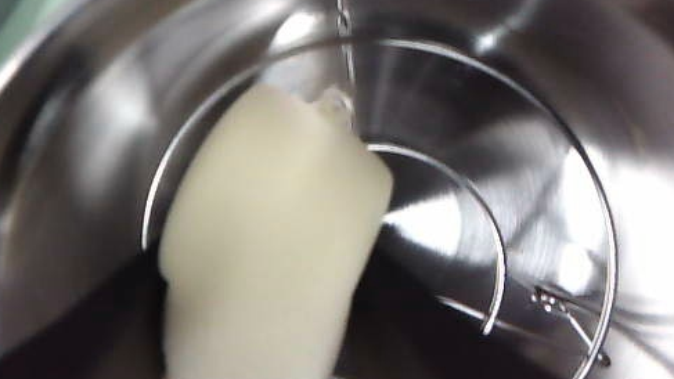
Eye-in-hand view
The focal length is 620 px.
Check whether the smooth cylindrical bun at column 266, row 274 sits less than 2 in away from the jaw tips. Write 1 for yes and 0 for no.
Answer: 1
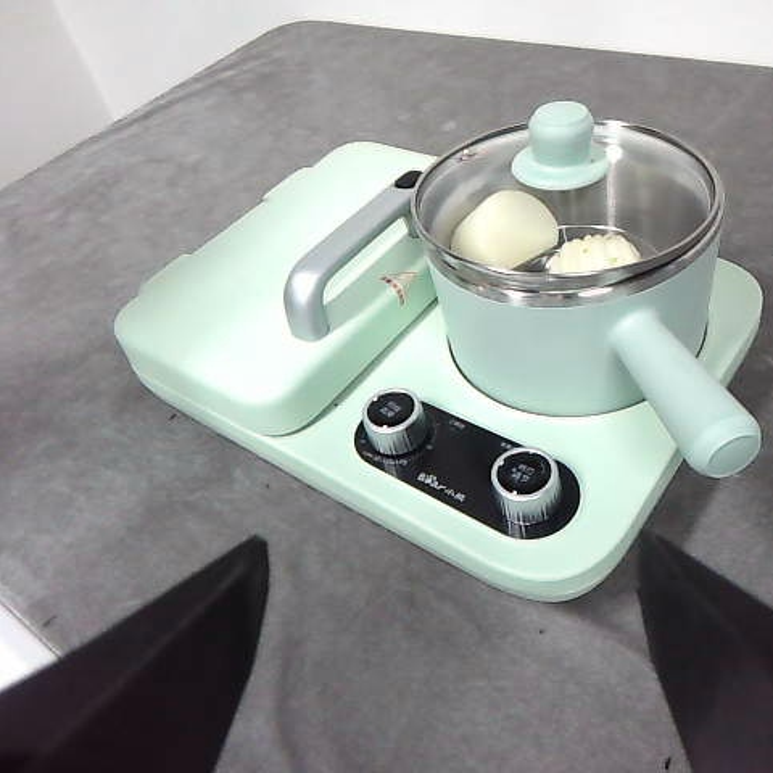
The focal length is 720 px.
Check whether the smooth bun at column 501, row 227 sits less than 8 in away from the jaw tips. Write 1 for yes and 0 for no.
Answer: 0
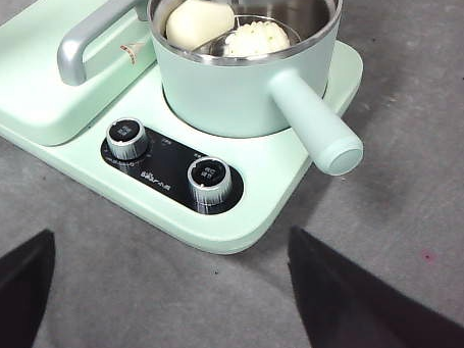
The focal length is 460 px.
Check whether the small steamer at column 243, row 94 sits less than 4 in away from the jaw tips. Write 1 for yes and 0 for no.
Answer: 0
